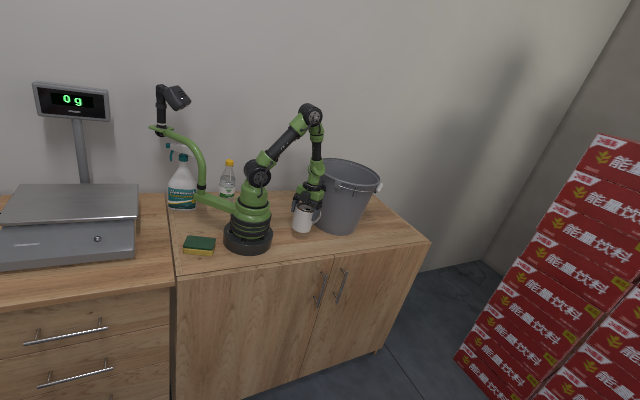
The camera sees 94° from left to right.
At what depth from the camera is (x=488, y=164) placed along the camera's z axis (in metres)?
2.30

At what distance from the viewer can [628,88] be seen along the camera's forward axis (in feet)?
6.96

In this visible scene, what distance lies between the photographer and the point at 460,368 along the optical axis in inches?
72.81

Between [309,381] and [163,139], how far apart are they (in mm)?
1375

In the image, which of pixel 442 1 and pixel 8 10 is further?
pixel 442 1

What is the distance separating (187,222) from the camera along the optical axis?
1126 mm

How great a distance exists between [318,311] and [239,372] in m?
0.41

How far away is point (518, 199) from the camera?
277.2cm

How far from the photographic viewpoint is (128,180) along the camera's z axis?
119.3cm

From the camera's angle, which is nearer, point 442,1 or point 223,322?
point 223,322

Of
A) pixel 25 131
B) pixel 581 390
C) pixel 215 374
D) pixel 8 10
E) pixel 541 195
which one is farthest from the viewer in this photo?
pixel 541 195

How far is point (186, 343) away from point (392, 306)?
0.99m

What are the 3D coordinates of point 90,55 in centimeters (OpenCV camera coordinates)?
(-73.9, -46.5, 95.8)

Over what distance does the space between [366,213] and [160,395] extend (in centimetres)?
114.1

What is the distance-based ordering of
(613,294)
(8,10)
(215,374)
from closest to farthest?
(8,10), (215,374), (613,294)

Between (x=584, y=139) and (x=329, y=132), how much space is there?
2.20m

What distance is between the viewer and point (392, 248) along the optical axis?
1.29 meters

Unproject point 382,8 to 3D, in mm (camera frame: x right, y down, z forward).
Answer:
(276, -847, 1316)

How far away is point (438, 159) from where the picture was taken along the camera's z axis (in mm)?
2002

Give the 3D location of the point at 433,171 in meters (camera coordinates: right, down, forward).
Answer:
(0.778, -0.195, 2.041)

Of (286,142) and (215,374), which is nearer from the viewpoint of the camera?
(286,142)

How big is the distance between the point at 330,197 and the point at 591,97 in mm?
2459

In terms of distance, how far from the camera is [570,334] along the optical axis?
136.4cm
